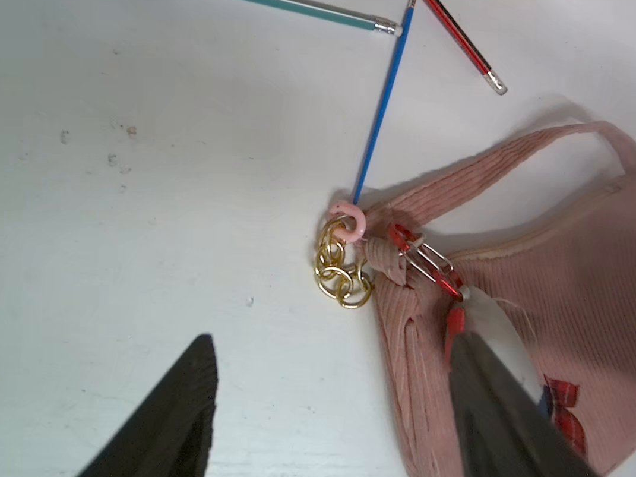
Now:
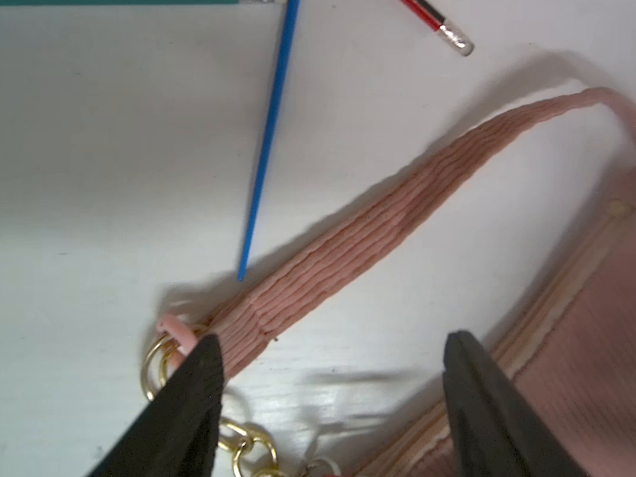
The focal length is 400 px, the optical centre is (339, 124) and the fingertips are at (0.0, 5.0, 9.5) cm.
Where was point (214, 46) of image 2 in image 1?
[355, 52]
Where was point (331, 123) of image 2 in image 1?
[419, 115]
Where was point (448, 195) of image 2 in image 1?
[510, 170]
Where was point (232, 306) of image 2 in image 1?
[376, 208]
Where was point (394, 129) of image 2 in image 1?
[458, 129]
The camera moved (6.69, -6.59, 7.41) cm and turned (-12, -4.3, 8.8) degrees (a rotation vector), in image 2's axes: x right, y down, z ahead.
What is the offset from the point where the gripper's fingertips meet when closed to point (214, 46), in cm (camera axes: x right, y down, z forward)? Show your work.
Same point in image 1: (355, 52)
Lens distortion: small
With the camera's turn undone = (355, 52) rotated by (12, 4.3, -8.8) degrees = (368, -44)
Shift in x = 368 − 214 = 154 px
Pixels from centre = 368 − 339 = 29 px
Depth = (focal length × move right − pixels from centre × move ahead) / shift = (400 × 6.69 − 29 × 7.41) / 154 = (2676 − 214.89) / 154 = 2461.11 / 154 = 16.0 cm
Right of the camera = (x − centre x) × depth / focal length = (214 − 339) × 16.0 / 400 = -5.0 cm
Down from the camera = (y − centre y) × depth / focal length = (46 − 124) × 16.0 / 400 = -3.1 cm
Offset = (right, down, depth) − fingertips = (-5.0, -3.1, 16.0) − (0.0, 5.0, 9.5) = (-5.0, -8.1, 6.5) cm
Is that point where the fingertips would close? no
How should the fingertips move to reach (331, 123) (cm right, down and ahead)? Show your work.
Same point in image 1: (419, 115)
Lens distortion: small
With the camera's turn undone = (419, 115) rotated by (12, 4.3, -8.8) degrees = (445, 14)
Shift in x = 445 − 331 = 114 px
Pixels from centre = 445 − 339 = 106 px
Depth = (focal length × move right − pixels from centre × move ahead) / shift = (400 × 6.69 − 106 × 7.41) / 114 = (2676 − 785.46) / 114 = 1890.54 / 114 = 16.6 cm
Right of the camera = (x − centre x) × depth / focal length = (331 − 339) × 16.6 / 400 = -0.3 cm
Down from the camera = (y − centre y) × depth / focal length = (123 − 124) × 16.6 / 400 = 0.0 cm
Offset = (right, down, depth) − fingertips = (-0.3, 0.0, 16.6) − (0.0, 5.0, 9.5) = (-0.3, -5.0, 7.1) cm
Is that point where the fingertips would close? no
